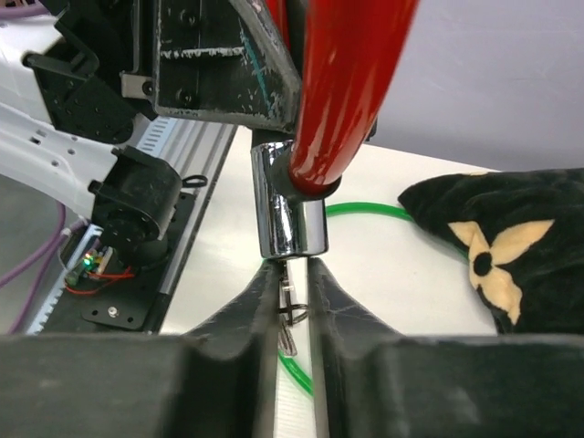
Input: How far does the camera sit from the surface at (483, 245)? In mm, please. Roughly is fine.
Output: Around 483 millimetres
Input: Which is at less depth: the surface at (78, 119) or the surface at (343, 286)?
Output: The surface at (78, 119)
Input: Estimate depth: the surface at (15, 36). In mm, please. Roughly is fine.
Output: Around 267 millimetres
Input: I need the actual distance from the surface at (483, 245) to the surface at (15, 36), not the on-screen one. In mm, please. Roughly is fine.
Output: Around 500 millimetres
Input: what is distance between the surface at (78, 119) and the surface at (343, 286)
In mm, please. Roughly is fine.
Output: Around 343 millimetres
Input: For this image, determine the depth of the surface at (249, 399). In mm, please. Roughly is fine.
Output: Around 64 millimetres
Input: Depth to the surface at (443, 213), please. In mm, please. Roughly is fine.
Output: Around 520 millimetres
